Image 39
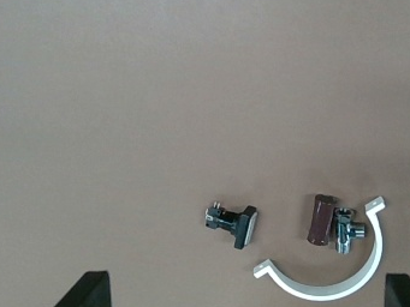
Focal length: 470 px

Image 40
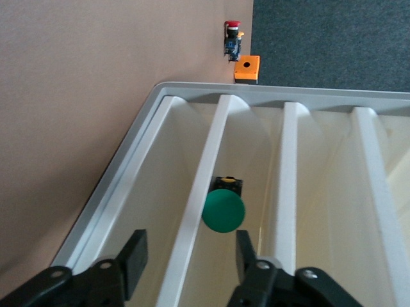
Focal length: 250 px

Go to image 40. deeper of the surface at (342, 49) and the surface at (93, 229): the surface at (342, 49)
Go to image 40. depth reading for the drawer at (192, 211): 184mm
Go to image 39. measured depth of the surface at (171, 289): 688mm
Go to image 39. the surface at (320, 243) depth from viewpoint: 599mm
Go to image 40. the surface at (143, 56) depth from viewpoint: 256mm
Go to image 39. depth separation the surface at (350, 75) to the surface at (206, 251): 103mm
